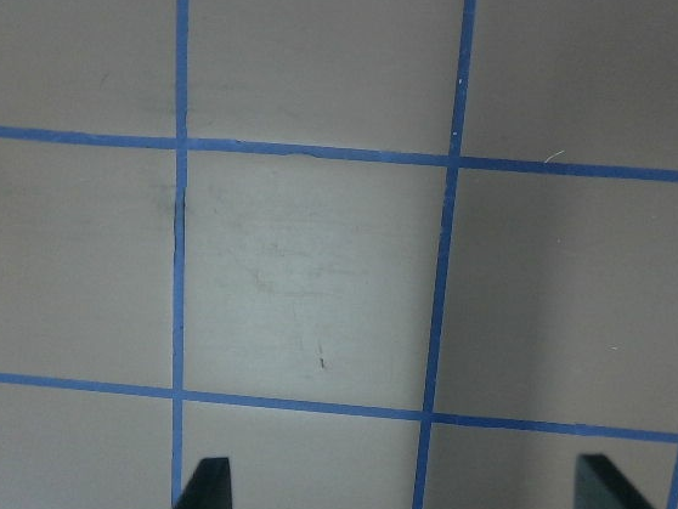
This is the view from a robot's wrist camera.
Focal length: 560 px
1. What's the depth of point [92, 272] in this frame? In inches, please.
around 21.0 inches
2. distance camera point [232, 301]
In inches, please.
around 20.7 inches
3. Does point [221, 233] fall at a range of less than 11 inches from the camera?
no
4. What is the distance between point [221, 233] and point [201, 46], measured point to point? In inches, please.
around 6.4 inches
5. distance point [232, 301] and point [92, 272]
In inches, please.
around 5.3 inches
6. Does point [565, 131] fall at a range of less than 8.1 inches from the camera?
no
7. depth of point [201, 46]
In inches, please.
around 19.3 inches
